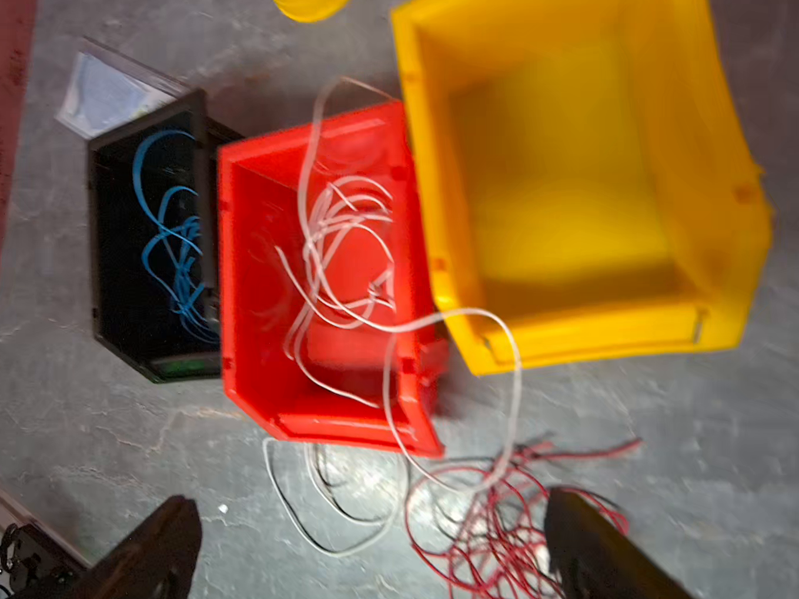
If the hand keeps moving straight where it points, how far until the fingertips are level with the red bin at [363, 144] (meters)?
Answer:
approximately 0.174 m
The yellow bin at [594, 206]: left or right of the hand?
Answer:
right
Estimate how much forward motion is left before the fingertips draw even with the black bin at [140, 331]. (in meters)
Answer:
approximately 0.206 m
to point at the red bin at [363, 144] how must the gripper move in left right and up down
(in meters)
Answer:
0.003 m left / 0.057 m up
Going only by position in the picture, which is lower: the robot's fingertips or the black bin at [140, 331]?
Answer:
the robot's fingertips
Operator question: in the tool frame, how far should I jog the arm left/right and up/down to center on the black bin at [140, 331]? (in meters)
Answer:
0.182 m left / 0.079 m down
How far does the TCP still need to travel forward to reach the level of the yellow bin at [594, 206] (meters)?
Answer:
approximately 0.162 m
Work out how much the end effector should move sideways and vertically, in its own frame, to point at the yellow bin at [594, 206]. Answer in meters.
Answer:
0.129 m right / 0.028 m up
